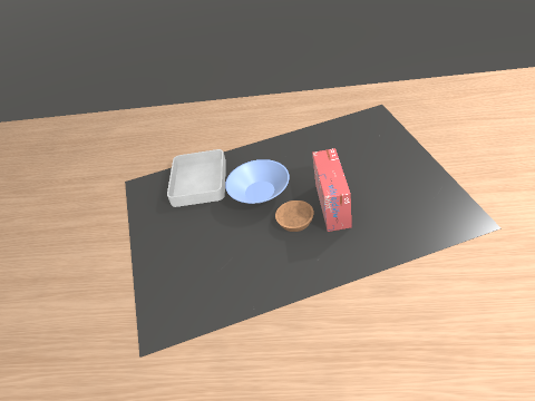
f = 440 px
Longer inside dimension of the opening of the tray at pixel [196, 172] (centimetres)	10.3 centimetres
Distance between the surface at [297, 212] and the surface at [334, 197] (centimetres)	9.3 centimetres
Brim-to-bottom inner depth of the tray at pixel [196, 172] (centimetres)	1.9 centimetres
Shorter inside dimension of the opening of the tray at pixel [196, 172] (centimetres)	8.3 centimetres
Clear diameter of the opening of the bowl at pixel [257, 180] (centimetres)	9.5 centimetres
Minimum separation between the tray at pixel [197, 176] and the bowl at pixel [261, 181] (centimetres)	1.2 centimetres
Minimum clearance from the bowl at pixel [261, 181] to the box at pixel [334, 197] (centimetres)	3.9 centimetres
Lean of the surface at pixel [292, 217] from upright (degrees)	90°
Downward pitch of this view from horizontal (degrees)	44°
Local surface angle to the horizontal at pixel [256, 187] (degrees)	2°
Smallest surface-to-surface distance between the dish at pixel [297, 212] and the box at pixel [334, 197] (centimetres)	1.4 centimetres
